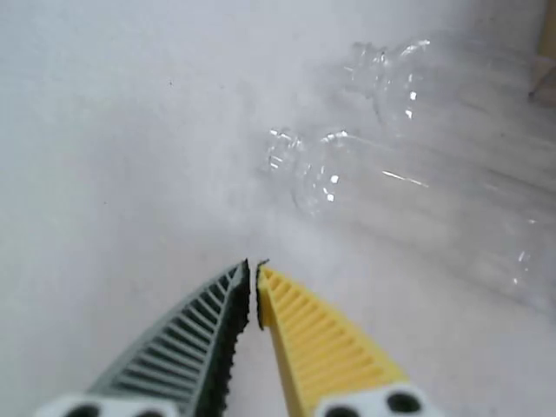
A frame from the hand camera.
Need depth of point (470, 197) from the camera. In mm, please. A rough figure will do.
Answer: About 151 millimetres
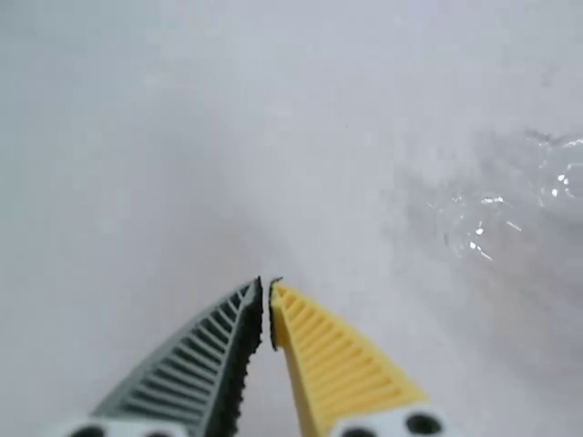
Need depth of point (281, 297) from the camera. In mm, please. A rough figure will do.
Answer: About 123 millimetres
